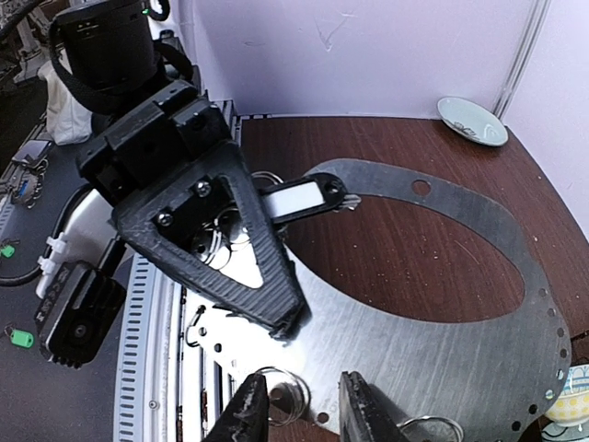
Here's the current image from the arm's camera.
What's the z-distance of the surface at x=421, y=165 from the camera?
56.6cm.
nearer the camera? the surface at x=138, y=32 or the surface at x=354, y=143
The surface at x=138, y=32.
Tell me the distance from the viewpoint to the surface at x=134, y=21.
13.6cm.
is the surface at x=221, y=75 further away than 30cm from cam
Yes.
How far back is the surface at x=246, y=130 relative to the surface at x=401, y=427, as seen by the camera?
52.3cm.
